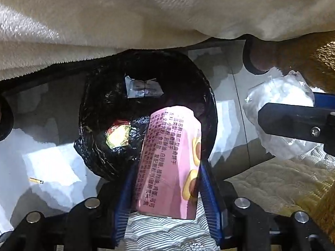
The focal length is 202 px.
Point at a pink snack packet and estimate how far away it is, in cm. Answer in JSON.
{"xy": [170, 163], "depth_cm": 10.0}
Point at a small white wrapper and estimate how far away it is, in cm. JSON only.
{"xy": [143, 88], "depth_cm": 43.4}
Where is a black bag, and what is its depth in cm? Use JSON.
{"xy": [101, 127], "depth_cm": 40.8}
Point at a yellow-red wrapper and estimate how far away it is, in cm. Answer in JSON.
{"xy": [118, 134], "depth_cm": 41.9}
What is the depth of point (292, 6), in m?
0.120
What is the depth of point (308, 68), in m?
0.268
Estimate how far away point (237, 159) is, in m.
0.561
